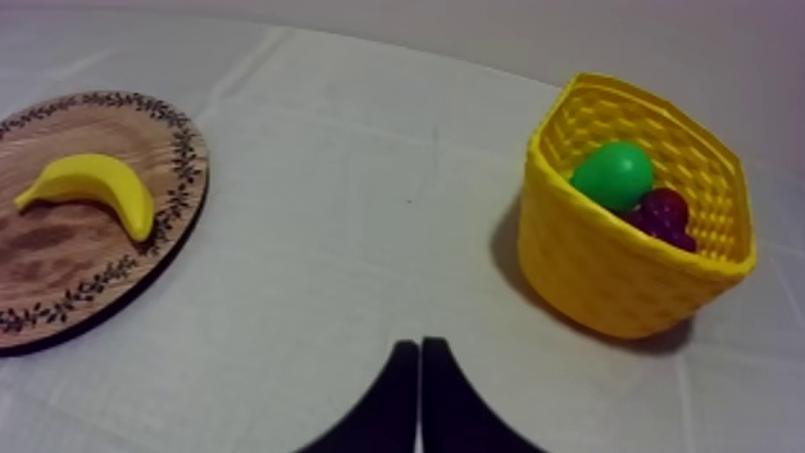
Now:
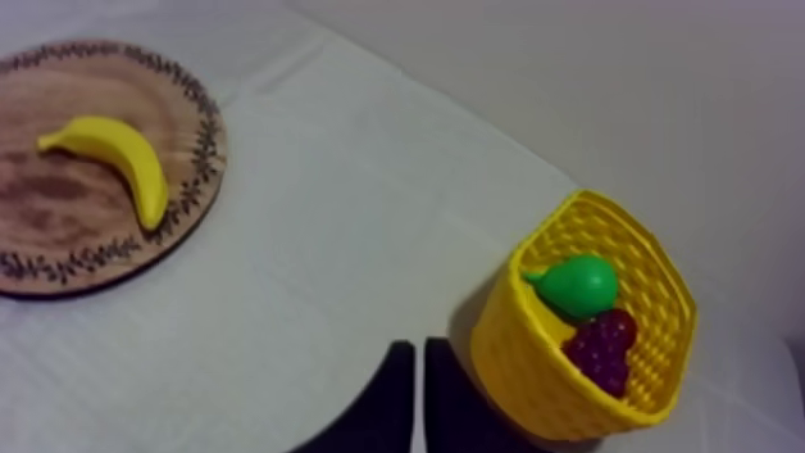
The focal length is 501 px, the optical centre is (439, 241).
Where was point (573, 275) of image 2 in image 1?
[601, 167]
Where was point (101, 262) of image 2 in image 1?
[99, 289]
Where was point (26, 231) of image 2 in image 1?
[19, 286]
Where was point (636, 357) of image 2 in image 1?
[696, 230]
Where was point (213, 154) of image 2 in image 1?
[193, 157]
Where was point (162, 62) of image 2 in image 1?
[121, 97]
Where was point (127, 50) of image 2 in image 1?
[85, 98]
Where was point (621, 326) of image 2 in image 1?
[669, 201]
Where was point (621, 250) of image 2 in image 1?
[640, 128]
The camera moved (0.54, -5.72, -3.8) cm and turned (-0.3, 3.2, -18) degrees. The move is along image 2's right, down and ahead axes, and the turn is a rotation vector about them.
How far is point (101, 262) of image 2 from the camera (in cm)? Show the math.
Same point in image 1: (99, 289)
Lens distortion: too large to triangulate
Estimated depth ≈ 29.4 cm
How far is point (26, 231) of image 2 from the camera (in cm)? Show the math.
Same point in image 1: (19, 286)
Lens distortion: too large to triangulate
Estimated depth ≈ 27.8 cm
